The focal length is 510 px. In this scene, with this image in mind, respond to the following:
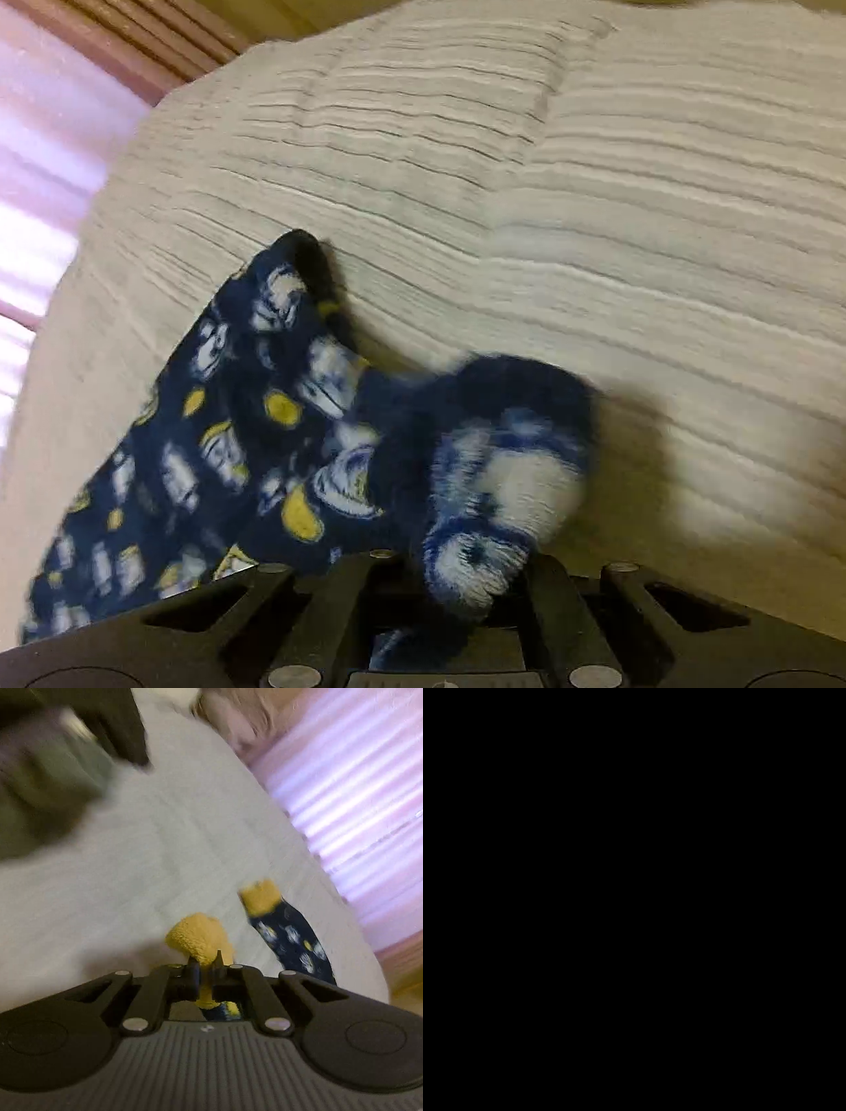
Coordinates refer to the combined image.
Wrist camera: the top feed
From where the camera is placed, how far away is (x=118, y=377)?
1.462 feet

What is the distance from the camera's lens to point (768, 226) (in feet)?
0.564

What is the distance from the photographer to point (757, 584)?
129mm

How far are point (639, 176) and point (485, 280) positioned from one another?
0.292ft

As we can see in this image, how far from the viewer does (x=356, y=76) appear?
15.46 inches

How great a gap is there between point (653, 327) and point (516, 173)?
0.112m

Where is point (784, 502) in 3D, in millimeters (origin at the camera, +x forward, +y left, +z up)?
(135, -121, -48)

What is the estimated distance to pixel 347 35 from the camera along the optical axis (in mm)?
441

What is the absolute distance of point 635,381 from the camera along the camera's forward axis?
18.3 cm

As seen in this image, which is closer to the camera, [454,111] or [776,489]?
[776,489]

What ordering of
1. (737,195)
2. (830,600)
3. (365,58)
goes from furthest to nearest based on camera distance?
(365,58) → (737,195) → (830,600)

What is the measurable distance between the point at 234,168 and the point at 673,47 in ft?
1.259

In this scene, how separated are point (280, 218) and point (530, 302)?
0.220m

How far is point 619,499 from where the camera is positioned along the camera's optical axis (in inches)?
6.63

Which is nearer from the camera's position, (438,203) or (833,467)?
(833,467)

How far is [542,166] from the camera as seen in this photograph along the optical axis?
0.807 feet

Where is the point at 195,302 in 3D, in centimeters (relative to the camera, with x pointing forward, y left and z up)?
(39.3, 18.5, 3.9)

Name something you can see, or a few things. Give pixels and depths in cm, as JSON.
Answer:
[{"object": "white ribbed bedspread", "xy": [685, 219], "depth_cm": 19.4}]
